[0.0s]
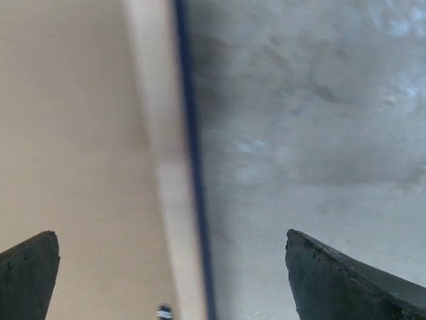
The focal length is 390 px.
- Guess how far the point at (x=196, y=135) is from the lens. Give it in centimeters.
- 17.0 cm.
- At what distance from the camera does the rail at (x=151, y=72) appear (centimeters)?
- 15.9 cm.
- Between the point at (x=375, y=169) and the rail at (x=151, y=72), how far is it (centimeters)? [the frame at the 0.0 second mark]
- 10.0 cm.
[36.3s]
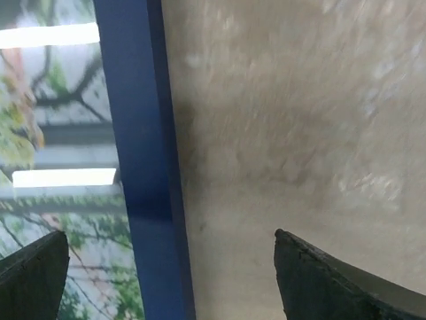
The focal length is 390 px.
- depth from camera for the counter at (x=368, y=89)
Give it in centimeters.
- 15.2 cm.
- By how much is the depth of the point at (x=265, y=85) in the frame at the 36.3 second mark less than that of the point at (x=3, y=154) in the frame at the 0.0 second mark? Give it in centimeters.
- 4.3 cm.
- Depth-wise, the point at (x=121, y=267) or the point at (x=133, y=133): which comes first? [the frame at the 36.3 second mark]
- The point at (x=133, y=133).
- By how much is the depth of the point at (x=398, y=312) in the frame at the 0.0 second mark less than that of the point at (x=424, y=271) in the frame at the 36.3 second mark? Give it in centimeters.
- 9.8 cm.
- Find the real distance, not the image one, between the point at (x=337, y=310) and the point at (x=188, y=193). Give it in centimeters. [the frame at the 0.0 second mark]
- 10.0 cm.
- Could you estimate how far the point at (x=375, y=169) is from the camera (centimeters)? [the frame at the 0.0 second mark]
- 16.2 cm.
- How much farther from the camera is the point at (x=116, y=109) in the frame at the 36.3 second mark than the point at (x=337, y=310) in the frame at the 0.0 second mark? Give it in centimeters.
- 4.5 cm.
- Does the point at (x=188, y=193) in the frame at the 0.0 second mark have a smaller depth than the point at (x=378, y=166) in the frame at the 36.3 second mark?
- No.
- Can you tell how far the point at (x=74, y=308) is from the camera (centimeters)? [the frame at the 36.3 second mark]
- 19.2 cm.
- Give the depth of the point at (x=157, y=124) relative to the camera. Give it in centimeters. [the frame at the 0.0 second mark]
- 17.1 cm.
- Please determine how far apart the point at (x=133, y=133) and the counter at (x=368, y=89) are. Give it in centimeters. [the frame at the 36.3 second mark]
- 9.1 cm.
